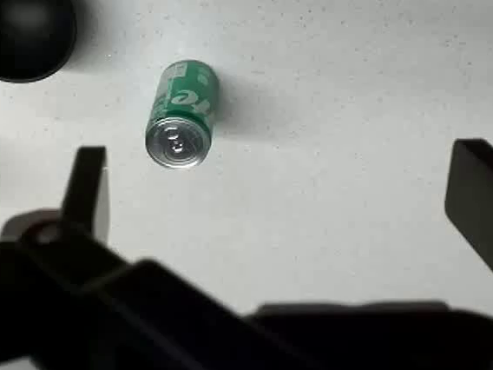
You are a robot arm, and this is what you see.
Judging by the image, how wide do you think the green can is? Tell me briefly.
About 5.4 centimeters, judging by the image.

